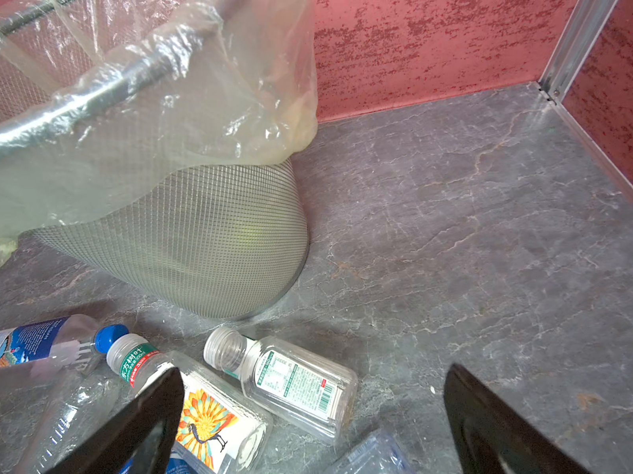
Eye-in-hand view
distance point <226, 395> and point <480, 37>
(a) 88 cm
(b) 60 cm
Answer: b
Between point <452, 265> and point <451, 189>, which is at greater depth?
(a) point <452, 265>
(b) point <451, 189>
Answer: b
farther from camera: point <485, 331> or point <480, 37>?
(a) point <485, 331>
(b) point <480, 37>
Answer: b
Say whether point <239, 162> sits closer to the lens than point <226, 395> does.
(a) No
(b) Yes
Answer: b
depth from camera for point <591, 422>
(a) 16 cm
(b) 24 cm
Answer: b
Measure how far point <452, 265> and point <451, 189> are from each other.
(a) 18 cm
(b) 12 cm
(c) 7 cm
Answer: b
